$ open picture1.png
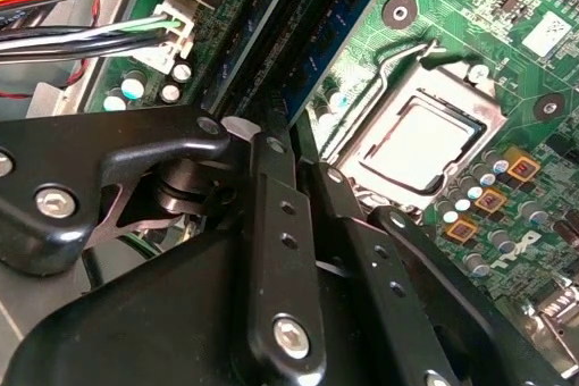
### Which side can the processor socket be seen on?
right

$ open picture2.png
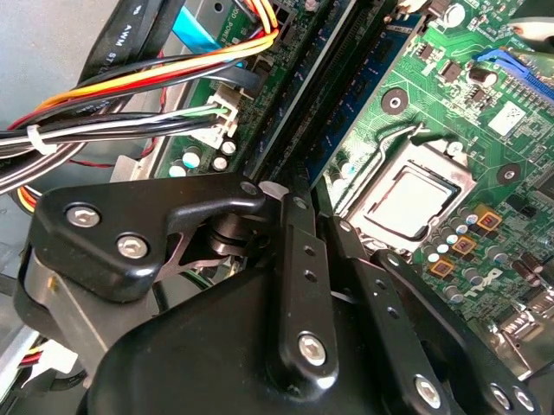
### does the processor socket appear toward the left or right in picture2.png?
right

